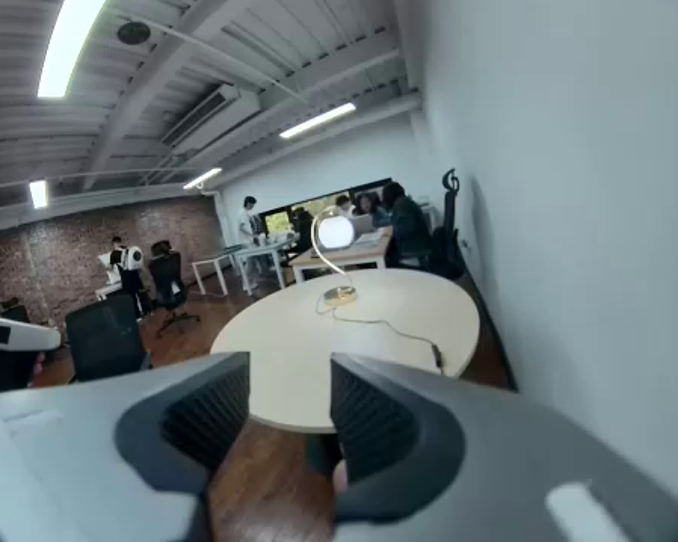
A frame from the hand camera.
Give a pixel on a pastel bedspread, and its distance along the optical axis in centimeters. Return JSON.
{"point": null, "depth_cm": null}
What's the distance to the spot at 255,61 from the camera position, in centimeters? Return JSON.
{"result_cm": 183}
Figure out whether the spot at 151,313 or the spot at 106,138 is nearer the camera. Return JSON.
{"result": "spot at 106,138"}
Where in the image can you see a lamp? Return JSON.
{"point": [331, 233]}
